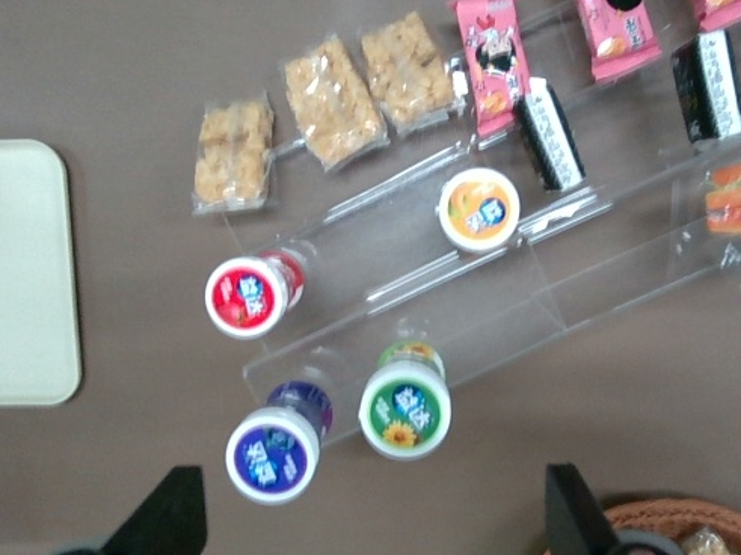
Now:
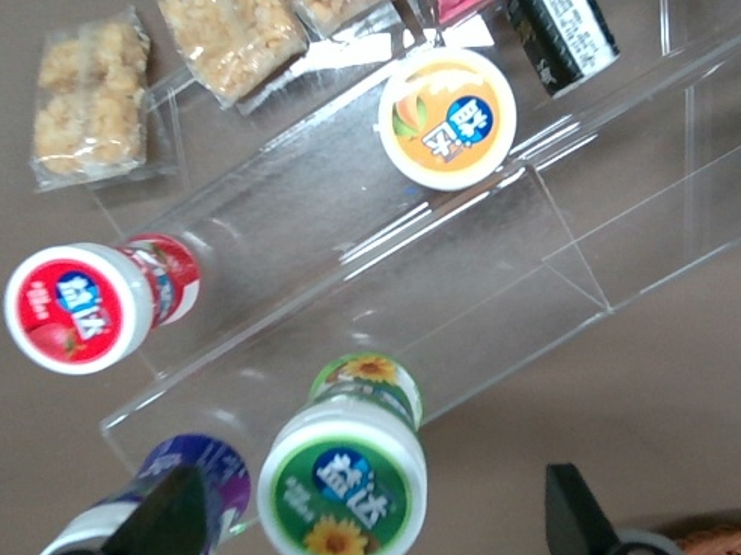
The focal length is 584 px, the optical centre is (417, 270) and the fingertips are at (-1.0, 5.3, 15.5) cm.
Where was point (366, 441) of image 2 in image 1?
[422, 382]
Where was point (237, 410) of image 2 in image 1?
[328, 371]
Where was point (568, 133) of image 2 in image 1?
[549, 221]
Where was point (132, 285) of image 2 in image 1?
[281, 286]
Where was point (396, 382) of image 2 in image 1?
[433, 359]
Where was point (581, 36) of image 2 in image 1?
[563, 165]
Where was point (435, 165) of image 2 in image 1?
[469, 234]
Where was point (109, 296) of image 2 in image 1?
[268, 290]
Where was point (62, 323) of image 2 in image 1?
[238, 304]
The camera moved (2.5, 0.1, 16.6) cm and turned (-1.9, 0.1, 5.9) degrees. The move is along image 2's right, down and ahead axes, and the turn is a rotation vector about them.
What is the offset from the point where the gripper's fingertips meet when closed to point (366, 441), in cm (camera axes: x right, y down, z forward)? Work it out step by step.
Match in image 1: (422, 382)
Lens distortion: small
Without the rotation = (422, 382) rotated by (1.9, -0.1, -5.9) degrees = (431, 361)
Parallax in y = 361 − 441 = -80 px
Pixels from centre = 361 − 270 = 91 px
Depth = (focal length × move down − pixels from centre × move ahead) / parallax = (584 × 0.1 − 91 × 16.6) / (-80) = (58.4 − 1510.6) / (-80) = -1452.2 / (-80) = 18.2 cm
Right of the camera = (x − centre x) × depth / focal length = (366 − 417) × 18.2 / 584 = -1.6 cm
Down from the camera = (y − centre y) × depth / focal length = (441 − 270) × 18.2 / 584 = 5.3 cm
From the fingertips = (right, down, depth) − fingertips = (-1.6, 5.3, 18.2) − (-1.0, 5.3, 15.5) = (-0.6, 0.0, 2.7) cm
Between the fingers? no
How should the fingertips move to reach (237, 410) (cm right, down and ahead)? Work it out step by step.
Match in image 1: (328, 371)
Lens distortion: small
Without the rotation = (328, 371) rotated by (1.9, -0.1, -5.9) degrees = (337, 360)
Parallax in x = 337 − 237 = 100 px
Pixels from centre = 337 − 417 = -80 px
Depth = (focal length × move right − pixels from centre × move ahead) / parallax = (584 × 2.5 − (-80) × 16.6) / 100 = (1460 − (-1328)) / 100 = 2788 / 100 = 27.9 cm
Right of the camera = (x − centre x) × depth / focal length = (237 − 417) × 27.9 / 584 = -8.6 cm
Down from the camera = (y − centre y) × depth / focal length = (410 − 270) × 27.9 / 584 = 6.7 cm
From the fingertips = (right, down, depth) − fingertips = (-8.6, 6.7, 27.9) − (-1.0, 5.3, 15.5) = (-7.6, 1.4, 12.4) cm
Between the fingers? no
